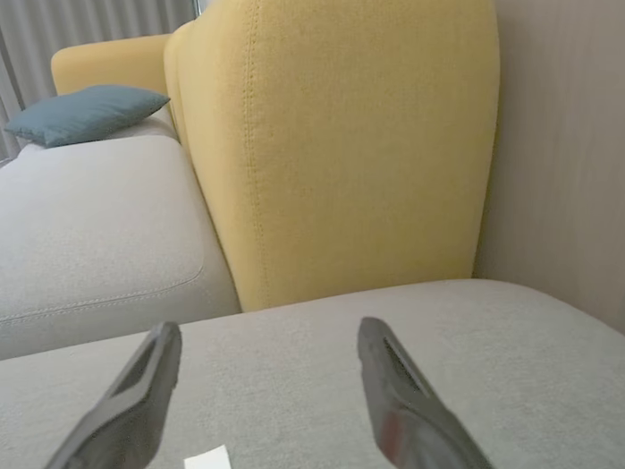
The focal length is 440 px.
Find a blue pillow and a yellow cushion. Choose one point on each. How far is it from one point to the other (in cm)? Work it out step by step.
Blue pillow: pixel (70, 118), depth ≈ 146.4 cm
Yellow cushion: pixel (332, 64), depth ≈ 41.5 cm
Difference in the image plane ≈ 80.7 cm
Depth difference = 146.4 - 41.5 = 104.9 cm
Distance = √(difference in the image plane² + depth difference²) = √(80.7² + 104.9²) = 132.3 cm
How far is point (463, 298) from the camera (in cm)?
41.5
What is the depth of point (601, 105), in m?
0.387
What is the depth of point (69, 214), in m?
0.738
